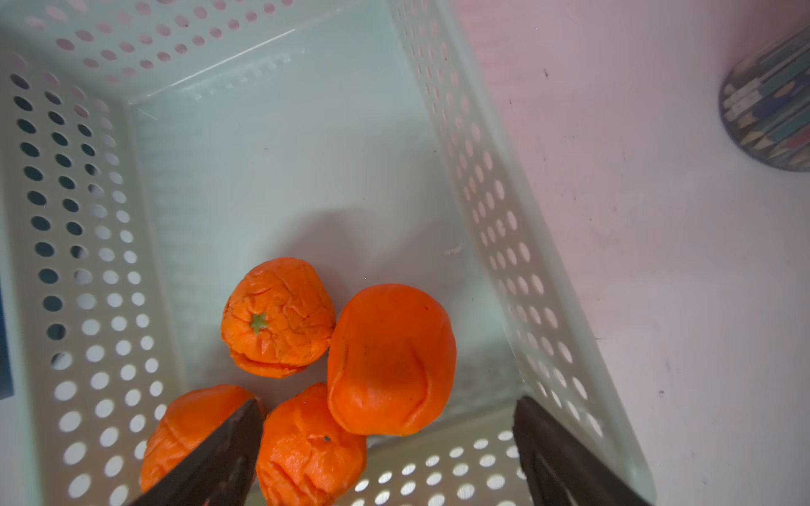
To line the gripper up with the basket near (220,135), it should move 139 millimetres left and 64 millimetres up.
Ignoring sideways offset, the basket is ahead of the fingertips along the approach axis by 180 millimetres.
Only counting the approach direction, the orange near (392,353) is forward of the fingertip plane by 35 millimetres.
